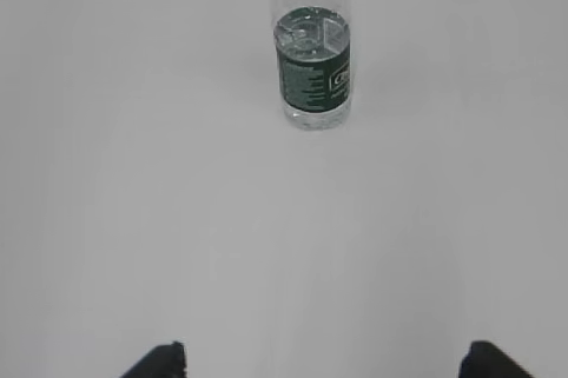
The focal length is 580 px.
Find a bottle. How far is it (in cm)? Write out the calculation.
Location: (310, 7)
Opposite edges: (278, 54), (350, 52)
Size in pixels = √((350 - 278)² + (54 - 52)²) = 72 px
True size ≈ 5.4 cm
Distance from the camera = focal length × true size / size in pixels = 580 × 5.4 / 72 = 43.5 cm
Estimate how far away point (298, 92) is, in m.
0.45
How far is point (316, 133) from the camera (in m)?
0.49
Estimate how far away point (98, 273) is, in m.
0.43
